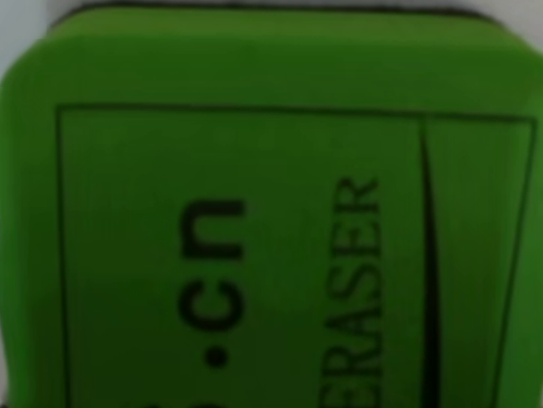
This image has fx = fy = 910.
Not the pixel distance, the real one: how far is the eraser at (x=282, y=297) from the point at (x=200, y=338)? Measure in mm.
9mm
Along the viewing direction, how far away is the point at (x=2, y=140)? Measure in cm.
8.2cm
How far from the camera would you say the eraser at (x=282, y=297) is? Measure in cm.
8.6cm
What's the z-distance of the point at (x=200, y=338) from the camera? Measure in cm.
8.7cm
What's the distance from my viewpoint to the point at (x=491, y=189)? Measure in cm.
8.4cm
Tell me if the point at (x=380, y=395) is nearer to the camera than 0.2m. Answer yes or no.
yes
